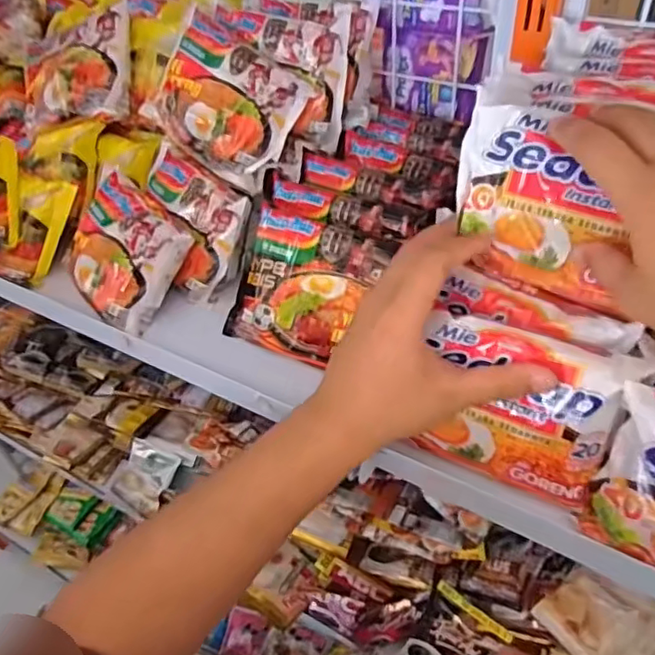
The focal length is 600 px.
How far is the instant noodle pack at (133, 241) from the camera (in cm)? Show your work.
Endpoints: (150, 201), (92, 309)
Physical size ≈ 10.5 cm
Size in pixels = sqrt((150 - 92)^2 + (309 - 201)^2) = 123 px
Depth = focal length * physical size / size in pixels = 600 * 10.5 / 123 = 51.2 cm
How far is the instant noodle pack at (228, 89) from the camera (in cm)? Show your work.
Endpoints: (167, 61), (284, 146)
Physical size ≈ 12.7 cm
Size in pixels = sqrt((284 - 167)^2 + (146 - 61)^2) = 145 px
Depth = focal length * physical size / size in pixels = 600 * 12.7 / 145 = 52.6 cm
